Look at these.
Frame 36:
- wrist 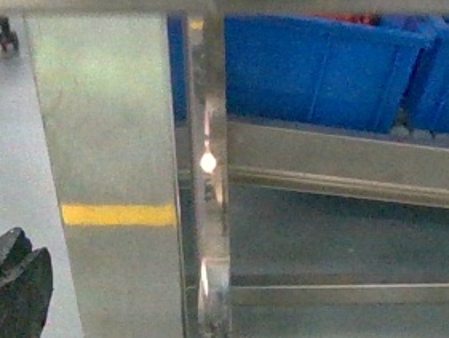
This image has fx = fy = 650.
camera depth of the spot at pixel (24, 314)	9.5cm
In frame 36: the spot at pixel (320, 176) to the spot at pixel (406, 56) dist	21.2cm
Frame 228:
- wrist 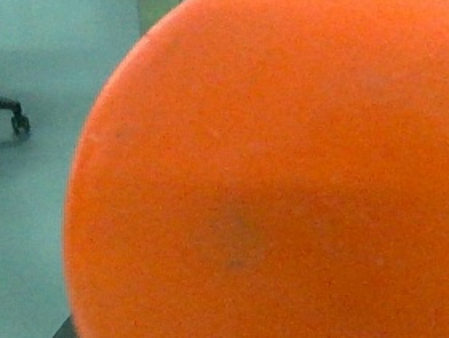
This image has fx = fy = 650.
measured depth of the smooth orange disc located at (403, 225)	6.1cm
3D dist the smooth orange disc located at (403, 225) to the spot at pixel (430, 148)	0.8cm
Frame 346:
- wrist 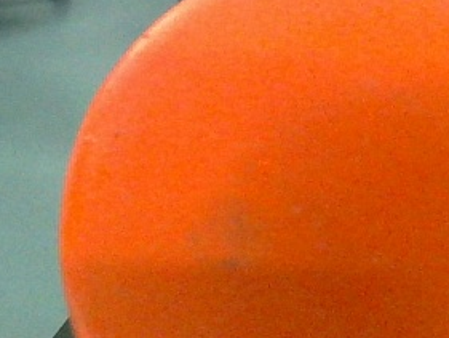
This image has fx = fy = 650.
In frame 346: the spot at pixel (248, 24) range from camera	7.4cm
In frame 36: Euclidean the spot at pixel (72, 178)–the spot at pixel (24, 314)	10.4cm
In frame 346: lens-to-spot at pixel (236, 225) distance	6.6cm
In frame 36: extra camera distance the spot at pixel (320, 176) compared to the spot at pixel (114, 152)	74.8cm
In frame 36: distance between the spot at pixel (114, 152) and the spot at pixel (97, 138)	0.7cm
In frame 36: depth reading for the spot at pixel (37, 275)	10.0cm
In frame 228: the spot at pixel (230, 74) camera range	6.7cm
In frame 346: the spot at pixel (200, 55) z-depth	7.3cm
